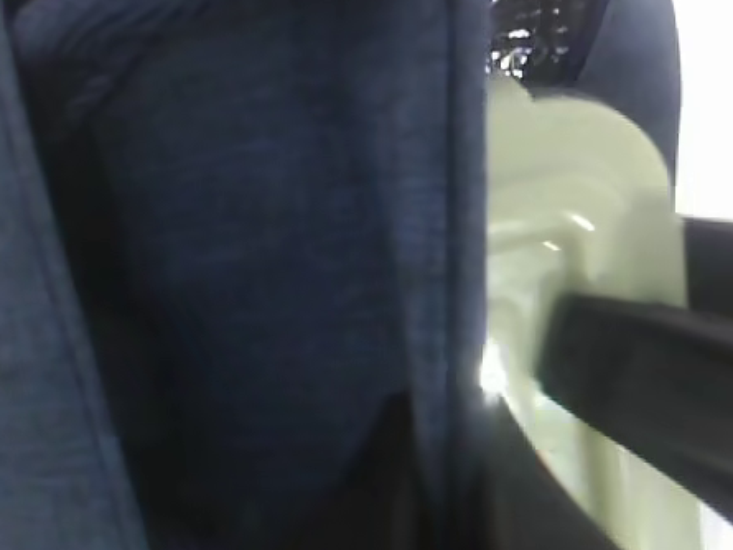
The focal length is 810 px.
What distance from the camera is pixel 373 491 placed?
0.091 meters

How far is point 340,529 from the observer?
0.084 meters

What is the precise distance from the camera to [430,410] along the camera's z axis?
9.5 centimetres

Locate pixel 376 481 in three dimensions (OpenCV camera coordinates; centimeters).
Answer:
(0.1, 2.3, 9.2)

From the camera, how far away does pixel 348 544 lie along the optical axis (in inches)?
3.18

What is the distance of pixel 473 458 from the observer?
9.7 cm

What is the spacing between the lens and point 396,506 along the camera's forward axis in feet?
0.286

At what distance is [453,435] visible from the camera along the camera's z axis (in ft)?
0.310

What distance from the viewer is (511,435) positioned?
0.104 meters

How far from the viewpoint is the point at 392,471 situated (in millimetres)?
94

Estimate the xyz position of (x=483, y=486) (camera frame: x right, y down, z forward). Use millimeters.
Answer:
(13, 24, 92)
